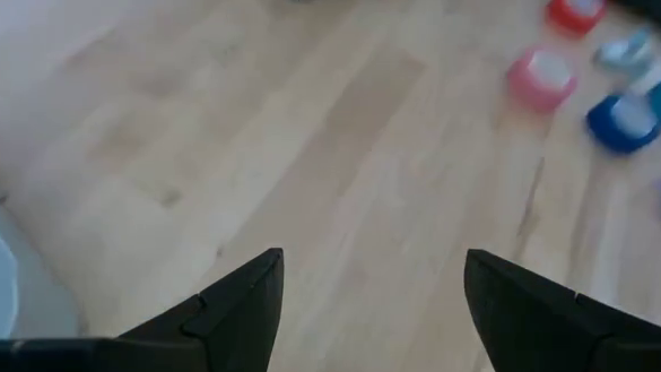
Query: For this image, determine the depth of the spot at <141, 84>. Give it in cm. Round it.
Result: 29 cm
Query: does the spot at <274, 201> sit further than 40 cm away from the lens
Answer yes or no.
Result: no
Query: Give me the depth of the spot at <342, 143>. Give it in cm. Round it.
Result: 30 cm
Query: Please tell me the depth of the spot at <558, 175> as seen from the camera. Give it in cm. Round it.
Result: 33 cm
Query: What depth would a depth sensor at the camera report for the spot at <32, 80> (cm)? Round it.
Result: 27 cm
